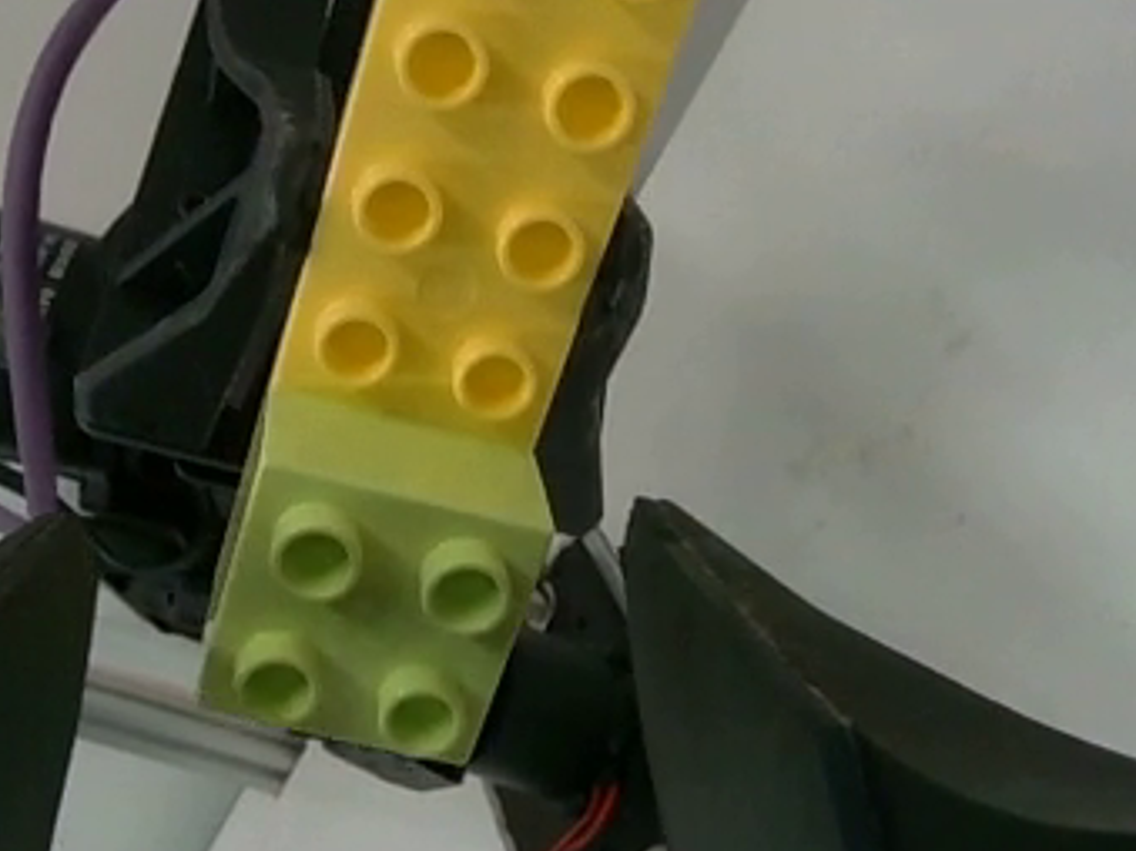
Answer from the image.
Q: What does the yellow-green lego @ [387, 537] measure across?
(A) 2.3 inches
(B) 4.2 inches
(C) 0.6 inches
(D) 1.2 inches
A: (D)
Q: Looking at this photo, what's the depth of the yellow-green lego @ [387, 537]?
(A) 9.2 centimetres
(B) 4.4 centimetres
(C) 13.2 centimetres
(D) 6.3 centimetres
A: (C)
